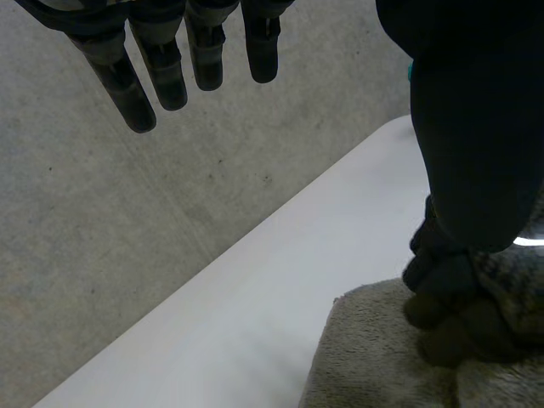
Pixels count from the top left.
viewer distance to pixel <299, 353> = 345 millimetres
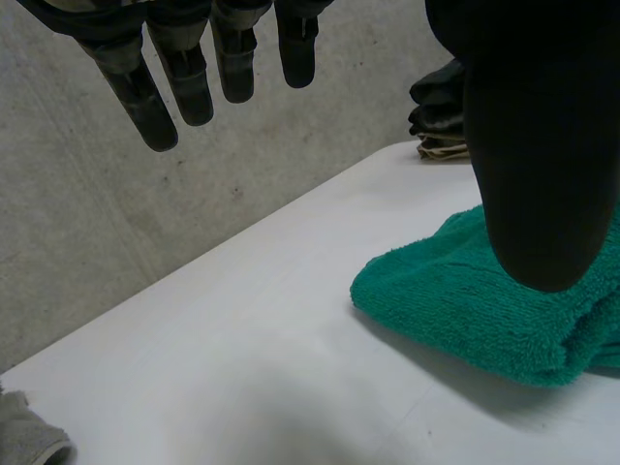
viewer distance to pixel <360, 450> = 224 millimetres
